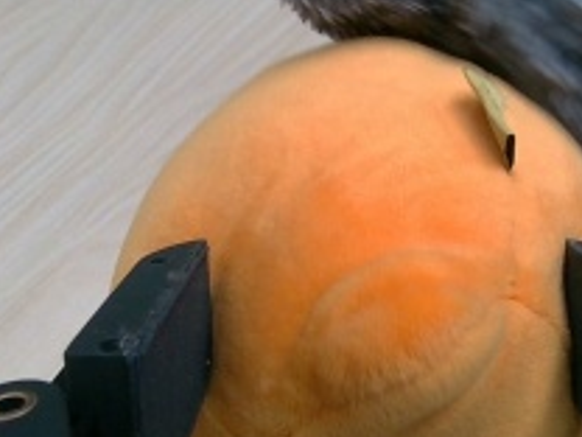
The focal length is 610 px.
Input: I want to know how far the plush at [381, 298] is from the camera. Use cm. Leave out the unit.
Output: 9.7
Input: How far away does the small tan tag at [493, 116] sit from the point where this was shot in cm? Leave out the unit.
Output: 9.7
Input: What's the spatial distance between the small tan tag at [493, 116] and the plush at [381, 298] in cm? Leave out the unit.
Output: 3.5
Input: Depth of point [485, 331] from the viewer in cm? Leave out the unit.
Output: 8.1
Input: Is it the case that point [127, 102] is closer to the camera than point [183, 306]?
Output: nope
